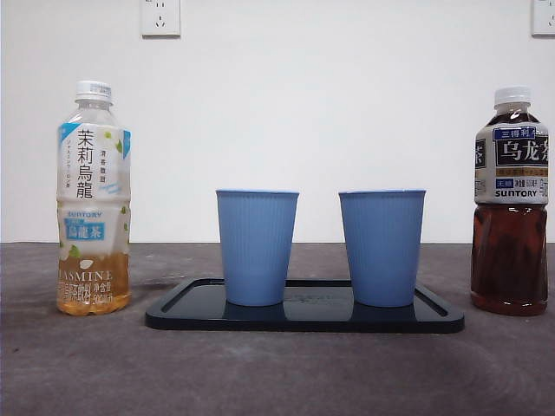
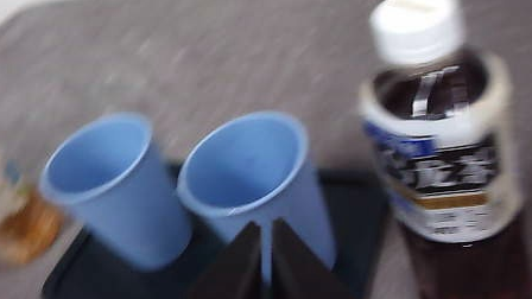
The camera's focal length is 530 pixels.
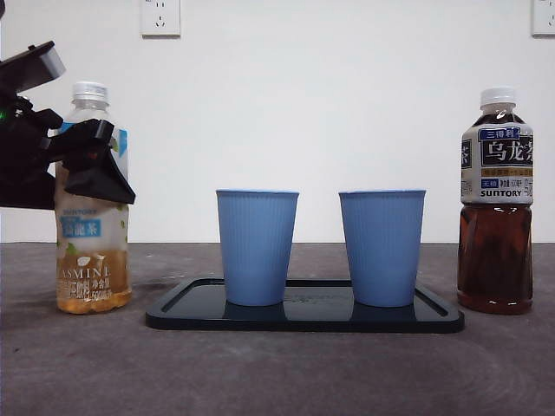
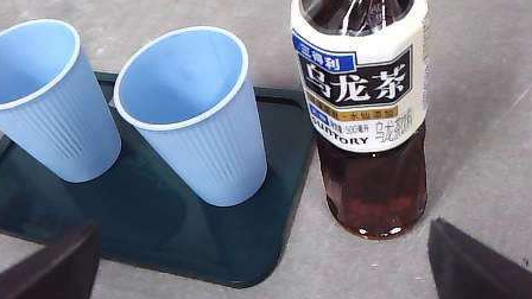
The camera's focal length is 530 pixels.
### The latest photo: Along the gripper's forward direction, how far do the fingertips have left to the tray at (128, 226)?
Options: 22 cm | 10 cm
22 cm

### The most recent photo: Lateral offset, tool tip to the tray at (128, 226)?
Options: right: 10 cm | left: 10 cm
left: 10 cm

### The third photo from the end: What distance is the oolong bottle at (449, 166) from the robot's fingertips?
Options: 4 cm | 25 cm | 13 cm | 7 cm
13 cm

